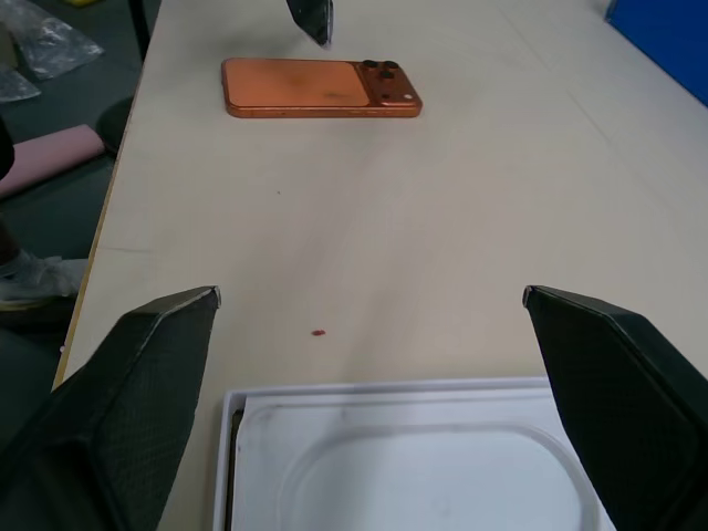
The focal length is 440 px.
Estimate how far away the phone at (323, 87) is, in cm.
38.6
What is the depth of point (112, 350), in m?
0.066
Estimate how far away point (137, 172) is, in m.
0.303
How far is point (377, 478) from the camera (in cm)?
19.4
